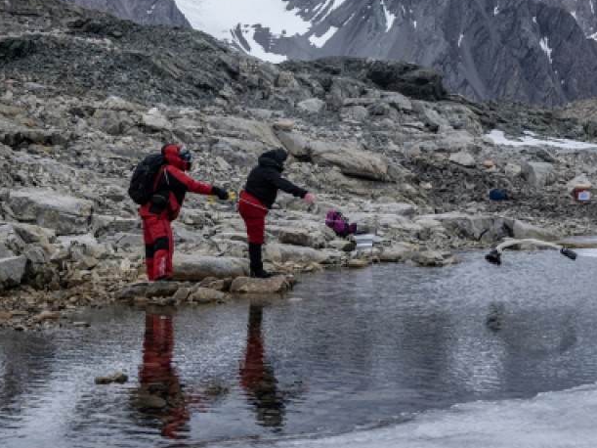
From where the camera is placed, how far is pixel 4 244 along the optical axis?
14.0m

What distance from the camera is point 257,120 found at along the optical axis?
27675 millimetres

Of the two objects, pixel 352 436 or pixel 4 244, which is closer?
pixel 352 436

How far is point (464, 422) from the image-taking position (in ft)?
25.4

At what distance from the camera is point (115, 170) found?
20092 millimetres

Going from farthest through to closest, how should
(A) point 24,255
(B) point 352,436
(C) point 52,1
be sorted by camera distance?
(C) point 52,1 → (A) point 24,255 → (B) point 352,436

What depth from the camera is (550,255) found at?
61.3 ft

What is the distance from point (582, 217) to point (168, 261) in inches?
552

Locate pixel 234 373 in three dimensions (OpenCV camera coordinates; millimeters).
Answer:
(-636, 1487, 9455)

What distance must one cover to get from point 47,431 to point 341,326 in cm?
488

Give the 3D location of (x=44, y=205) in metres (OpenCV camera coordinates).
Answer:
(-4.29, -0.32, 16.07)

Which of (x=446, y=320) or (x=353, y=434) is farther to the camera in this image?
(x=446, y=320)

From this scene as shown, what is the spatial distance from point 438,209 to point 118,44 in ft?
56.2

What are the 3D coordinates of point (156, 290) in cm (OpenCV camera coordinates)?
(-201, 93, 1349)

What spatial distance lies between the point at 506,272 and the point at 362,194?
7417 mm

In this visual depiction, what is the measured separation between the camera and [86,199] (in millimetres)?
17465

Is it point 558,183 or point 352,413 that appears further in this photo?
point 558,183

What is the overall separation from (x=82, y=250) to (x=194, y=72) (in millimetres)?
19748

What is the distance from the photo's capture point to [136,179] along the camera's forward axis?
539 inches

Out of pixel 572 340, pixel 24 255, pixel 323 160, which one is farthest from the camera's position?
pixel 323 160

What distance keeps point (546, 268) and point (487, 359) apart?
7333 mm

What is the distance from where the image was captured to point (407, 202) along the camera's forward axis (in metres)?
23.2

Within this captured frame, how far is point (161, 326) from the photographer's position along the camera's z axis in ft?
38.8
